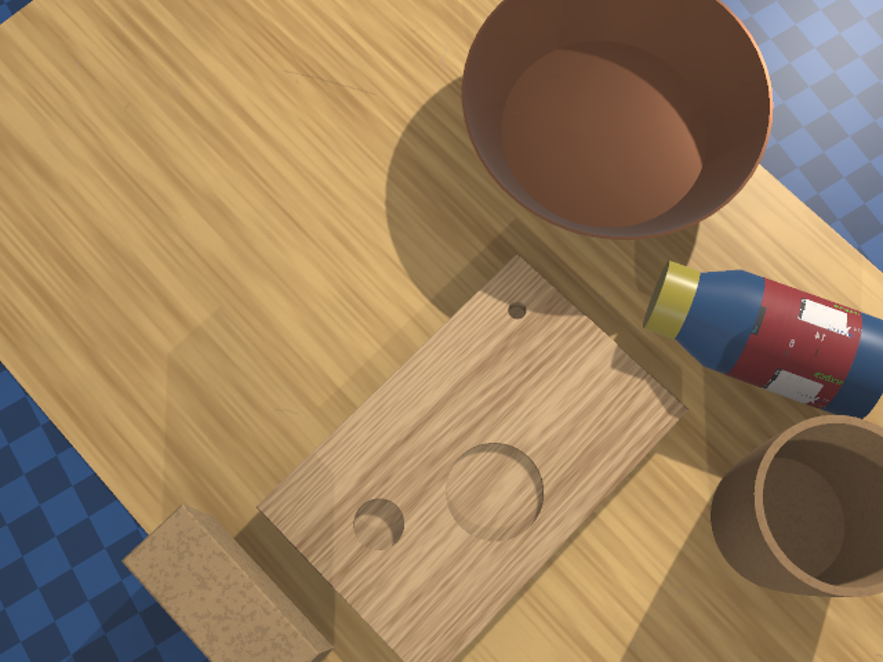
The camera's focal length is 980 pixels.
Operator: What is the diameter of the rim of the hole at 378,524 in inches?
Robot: 0.8
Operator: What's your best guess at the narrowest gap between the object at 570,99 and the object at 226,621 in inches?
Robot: 6.9
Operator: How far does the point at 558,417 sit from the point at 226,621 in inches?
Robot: 6.0
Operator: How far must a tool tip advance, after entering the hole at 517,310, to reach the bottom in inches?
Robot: 0.3
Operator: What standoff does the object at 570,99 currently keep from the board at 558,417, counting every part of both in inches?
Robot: 0.7
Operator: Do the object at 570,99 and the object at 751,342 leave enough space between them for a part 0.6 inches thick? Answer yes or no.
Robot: No
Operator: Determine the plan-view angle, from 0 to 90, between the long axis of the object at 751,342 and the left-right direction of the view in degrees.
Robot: 21
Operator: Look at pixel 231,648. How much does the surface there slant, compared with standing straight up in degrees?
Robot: 90
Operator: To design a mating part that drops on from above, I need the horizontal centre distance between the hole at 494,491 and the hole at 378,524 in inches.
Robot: 1.9
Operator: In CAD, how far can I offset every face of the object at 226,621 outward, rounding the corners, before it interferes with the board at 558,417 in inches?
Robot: 0.6
